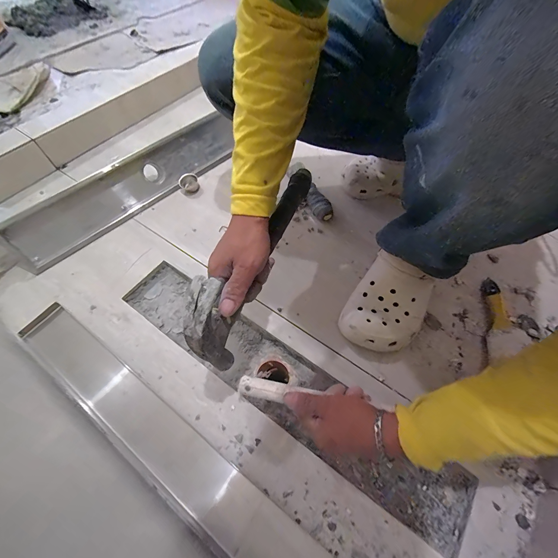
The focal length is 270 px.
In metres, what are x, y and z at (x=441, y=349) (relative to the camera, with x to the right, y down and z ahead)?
(0.270, 0.117, 0.457)

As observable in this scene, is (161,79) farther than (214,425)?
Yes

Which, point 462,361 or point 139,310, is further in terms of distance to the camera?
point 139,310

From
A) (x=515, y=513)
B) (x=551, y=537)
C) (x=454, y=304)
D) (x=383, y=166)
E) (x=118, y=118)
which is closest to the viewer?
(x=551, y=537)

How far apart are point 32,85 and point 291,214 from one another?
1.087 m

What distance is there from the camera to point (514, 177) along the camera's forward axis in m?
0.334

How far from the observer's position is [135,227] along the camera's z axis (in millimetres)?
580

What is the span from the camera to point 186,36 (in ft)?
3.555

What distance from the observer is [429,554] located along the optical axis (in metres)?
0.332

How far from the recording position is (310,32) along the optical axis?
0.964ft

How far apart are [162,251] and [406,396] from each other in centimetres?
50.1

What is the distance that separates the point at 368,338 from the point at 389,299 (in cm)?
7.5

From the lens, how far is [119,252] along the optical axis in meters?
0.551

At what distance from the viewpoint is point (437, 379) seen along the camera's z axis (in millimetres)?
430

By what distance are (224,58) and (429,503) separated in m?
0.668

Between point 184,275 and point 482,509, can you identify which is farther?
point 184,275

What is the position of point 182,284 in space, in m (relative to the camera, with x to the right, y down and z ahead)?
(-0.190, 0.011, 0.541)

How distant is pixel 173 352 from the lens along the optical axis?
1.456ft

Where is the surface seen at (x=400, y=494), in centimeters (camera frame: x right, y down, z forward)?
(17.0, 29.9, 38.2)

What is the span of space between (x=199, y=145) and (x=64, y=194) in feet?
1.003

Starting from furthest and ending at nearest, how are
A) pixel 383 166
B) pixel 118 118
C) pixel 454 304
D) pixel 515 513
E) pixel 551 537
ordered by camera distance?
pixel 118 118, pixel 383 166, pixel 454 304, pixel 515 513, pixel 551 537

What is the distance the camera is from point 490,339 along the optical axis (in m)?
0.444

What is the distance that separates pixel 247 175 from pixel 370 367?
34.3 centimetres
